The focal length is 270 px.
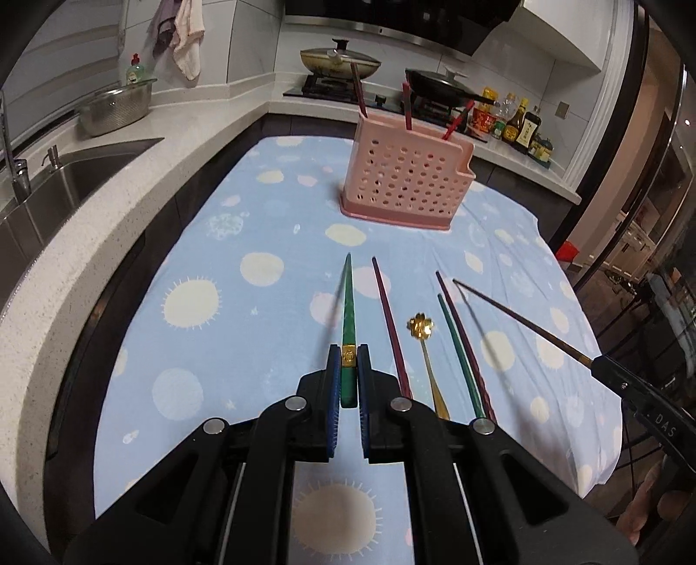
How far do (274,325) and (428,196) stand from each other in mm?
275

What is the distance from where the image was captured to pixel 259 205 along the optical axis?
0.35 m

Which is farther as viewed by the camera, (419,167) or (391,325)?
(419,167)

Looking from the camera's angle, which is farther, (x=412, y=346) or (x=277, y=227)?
(x=277, y=227)

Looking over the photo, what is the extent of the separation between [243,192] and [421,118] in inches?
28.91

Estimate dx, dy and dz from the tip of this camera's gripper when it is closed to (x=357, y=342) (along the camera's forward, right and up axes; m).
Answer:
(0.115, 0.009, -0.022)

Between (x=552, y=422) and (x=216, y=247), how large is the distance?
1.478 ft

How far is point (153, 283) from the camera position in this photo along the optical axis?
0.796ft

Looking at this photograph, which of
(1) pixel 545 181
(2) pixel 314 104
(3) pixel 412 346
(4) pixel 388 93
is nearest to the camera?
(3) pixel 412 346

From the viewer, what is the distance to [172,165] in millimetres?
295

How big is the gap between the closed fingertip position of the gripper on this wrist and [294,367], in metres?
0.10

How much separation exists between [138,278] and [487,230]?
0.56 metres

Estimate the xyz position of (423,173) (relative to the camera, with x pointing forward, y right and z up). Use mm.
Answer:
(335, 102, 149)

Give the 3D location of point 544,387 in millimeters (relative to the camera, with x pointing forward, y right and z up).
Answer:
(242, 239, -129)

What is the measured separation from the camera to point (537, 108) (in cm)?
82.3

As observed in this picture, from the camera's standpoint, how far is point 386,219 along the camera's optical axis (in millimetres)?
387

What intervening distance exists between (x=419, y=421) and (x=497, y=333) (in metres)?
0.28

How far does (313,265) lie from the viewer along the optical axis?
300 millimetres

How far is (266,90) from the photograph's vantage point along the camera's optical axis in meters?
0.78

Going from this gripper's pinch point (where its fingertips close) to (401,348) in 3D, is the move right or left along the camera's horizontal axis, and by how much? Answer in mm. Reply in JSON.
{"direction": "right", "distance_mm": 52}

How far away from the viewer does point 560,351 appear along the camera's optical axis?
0.29 metres

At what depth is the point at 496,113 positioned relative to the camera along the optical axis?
1041mm

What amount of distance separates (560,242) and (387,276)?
4.203 feet

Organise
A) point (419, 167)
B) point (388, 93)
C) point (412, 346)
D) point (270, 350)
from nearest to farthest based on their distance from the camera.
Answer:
point (270, 350) → point (412, 346) → point (419, 167) → point (388, 93)

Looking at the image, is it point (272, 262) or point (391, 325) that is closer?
point (391, 325)

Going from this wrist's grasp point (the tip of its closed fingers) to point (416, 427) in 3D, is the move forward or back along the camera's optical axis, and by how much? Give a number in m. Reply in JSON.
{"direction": "back", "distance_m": 0.068}

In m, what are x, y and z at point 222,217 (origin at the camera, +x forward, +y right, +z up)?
(0.323, -0.168, 0.087)
